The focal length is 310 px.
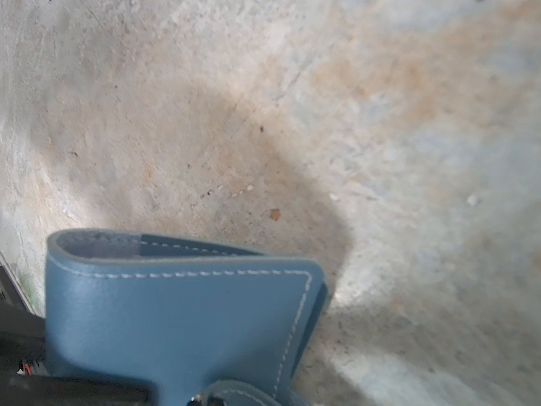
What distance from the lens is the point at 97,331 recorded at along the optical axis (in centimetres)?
7.1

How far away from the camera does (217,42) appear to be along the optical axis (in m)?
0.107

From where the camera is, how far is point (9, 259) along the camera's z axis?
0.314 m

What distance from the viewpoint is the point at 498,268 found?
0.244 ft

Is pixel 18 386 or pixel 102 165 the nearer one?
pixel 18 386

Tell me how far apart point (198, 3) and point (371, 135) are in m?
0.072

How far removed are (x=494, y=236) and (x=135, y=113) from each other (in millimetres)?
130

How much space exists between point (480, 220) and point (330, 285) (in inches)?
1.42

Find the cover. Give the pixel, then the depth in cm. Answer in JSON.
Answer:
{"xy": [178, 315], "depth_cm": 7.7}

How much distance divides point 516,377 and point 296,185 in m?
0.061

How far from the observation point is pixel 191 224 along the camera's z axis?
124 mm

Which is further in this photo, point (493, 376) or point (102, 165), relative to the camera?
point (102, 165)

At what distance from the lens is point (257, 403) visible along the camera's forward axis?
8.9 centimetres

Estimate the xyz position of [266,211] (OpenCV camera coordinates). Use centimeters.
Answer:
(-0.3, 0.3, 10.3)

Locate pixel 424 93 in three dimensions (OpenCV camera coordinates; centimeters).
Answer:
(3.1, -2.1, 7.8)

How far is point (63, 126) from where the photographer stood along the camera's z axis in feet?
0.595

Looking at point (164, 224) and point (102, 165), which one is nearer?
point (164, 224)

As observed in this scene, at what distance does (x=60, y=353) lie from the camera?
0.233 feet
